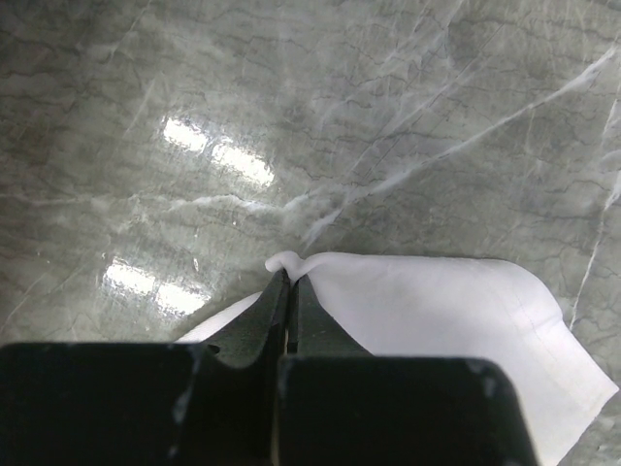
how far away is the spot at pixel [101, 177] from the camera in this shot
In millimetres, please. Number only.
171
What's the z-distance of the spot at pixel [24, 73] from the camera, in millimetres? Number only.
164
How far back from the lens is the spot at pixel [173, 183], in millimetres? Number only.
172
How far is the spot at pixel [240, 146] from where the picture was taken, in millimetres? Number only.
170
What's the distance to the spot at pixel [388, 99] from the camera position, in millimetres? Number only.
169
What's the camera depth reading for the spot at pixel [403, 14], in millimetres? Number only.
163
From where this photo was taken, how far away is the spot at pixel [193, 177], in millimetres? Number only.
172
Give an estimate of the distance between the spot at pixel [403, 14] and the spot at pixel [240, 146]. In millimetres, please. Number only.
91
